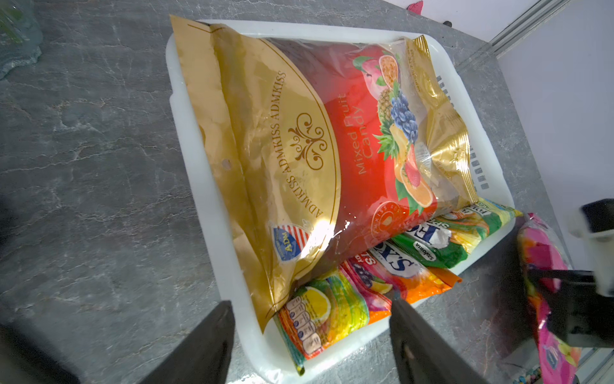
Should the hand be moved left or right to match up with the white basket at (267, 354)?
left

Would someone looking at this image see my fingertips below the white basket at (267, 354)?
no

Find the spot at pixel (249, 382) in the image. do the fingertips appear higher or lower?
higher

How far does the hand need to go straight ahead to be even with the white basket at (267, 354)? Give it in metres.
0.015

